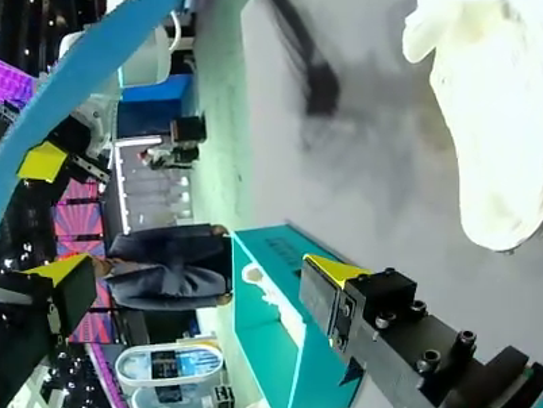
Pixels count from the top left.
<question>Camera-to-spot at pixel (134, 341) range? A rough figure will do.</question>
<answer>591 cm.</answer>
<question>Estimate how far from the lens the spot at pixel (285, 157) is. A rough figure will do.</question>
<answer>67 cm.</answer>
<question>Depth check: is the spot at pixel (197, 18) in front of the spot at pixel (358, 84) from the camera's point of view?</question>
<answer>No.</answer>
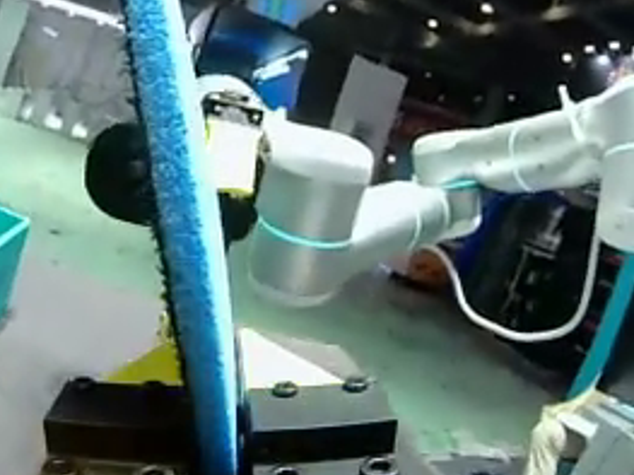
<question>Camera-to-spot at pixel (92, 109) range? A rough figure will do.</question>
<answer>588 cm.</answer>
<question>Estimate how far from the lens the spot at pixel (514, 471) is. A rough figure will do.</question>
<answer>212 cm.</answer>
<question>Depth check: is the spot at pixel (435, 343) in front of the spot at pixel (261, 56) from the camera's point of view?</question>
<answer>Yes.</answer>
